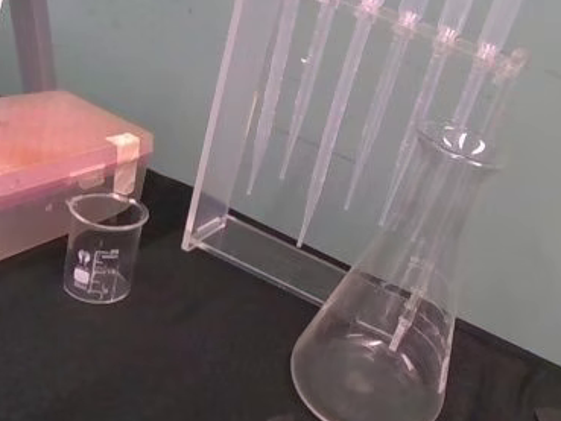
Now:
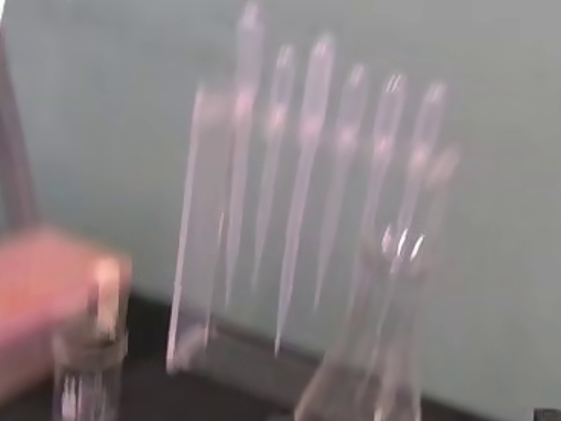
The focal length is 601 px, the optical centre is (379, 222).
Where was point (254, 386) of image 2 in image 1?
[273, 279]
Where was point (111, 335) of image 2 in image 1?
[129, 203]
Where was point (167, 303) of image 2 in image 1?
[189, 182]
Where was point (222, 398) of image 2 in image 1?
[239, 287]
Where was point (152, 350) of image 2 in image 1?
[167, 229]
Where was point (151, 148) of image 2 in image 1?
[176, 26]
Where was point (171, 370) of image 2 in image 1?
[187, 247]
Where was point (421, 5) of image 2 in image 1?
out of view
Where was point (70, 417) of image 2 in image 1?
[80, 283]
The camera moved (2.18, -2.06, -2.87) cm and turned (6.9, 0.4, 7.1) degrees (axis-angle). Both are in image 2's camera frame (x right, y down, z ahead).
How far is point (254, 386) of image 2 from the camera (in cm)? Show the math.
Match in image 1: (273, 279)
Lens distortion: small
With the camera's turn undone = (273, 279) rotated by (-6.9, -0.4, -7.1) degrees = (279, 367)
Disparity in x = 279 - 254 = 25 px
Pixels from centre = 279 - 379 = -100 px
Depth = (focal length · move right - pixels from centre · move ahead) / disparity = (601 · 2.18 - (-100) · (-2.87)) / 25 = (1310.18 - 287) / 25 = 1023.18 / 25 = 40.9 cm
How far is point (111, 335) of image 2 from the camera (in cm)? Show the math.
Match in image 1: (129, 203)
Lens distortion: small
With the camera's turn undone = (129, 203) rotated by (-6.9, -0.4, -7.1) degrees = (126, 307)
Disparity in y = 307 - 335 = -28 px
Pixels from centre = 307 - 222 = 85 px
Depth = (focal length · move down - pixels from centre · move ahead) / disparity = (601 · (-2.06) - 85 · (-2.87)) / (-28) = (-1238.06 - (-243.95)) / (-28) = -994.11 / (-28) = 35.5 cm
